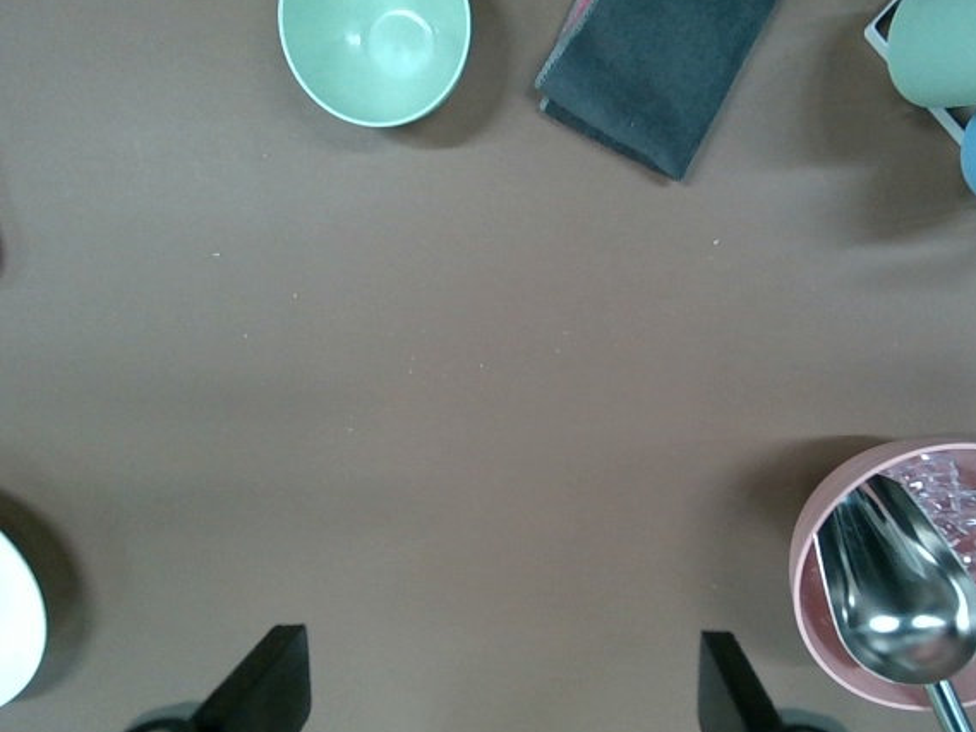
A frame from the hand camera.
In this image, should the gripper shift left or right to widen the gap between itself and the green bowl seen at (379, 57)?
right
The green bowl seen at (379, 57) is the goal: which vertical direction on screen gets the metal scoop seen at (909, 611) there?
up
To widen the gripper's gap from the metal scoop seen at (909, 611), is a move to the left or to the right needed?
left
